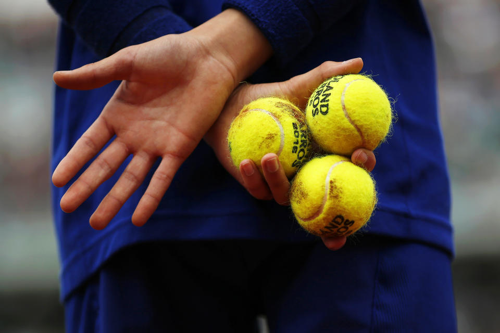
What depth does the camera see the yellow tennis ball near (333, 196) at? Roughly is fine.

44 cm

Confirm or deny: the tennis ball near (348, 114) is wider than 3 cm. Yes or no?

yes

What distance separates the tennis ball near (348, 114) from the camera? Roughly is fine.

46 cm

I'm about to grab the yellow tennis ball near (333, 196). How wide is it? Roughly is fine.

7 cm

